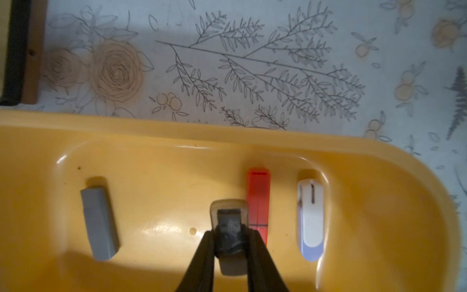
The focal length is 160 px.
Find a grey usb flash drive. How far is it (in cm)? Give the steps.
Location: (99, 223)
Opposite edges: (90, 178), (108, 259)
Span in pixels = √((108 - 90)² + (259 - 178)²) = 83 px
True span ≈ 6.2 cm
Depth = focal length · true span / span in pixels = 160 · 6.2 / 83 = 12.0 cm
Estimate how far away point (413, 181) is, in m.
0.065
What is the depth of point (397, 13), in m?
0.116
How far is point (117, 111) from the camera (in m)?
0.126
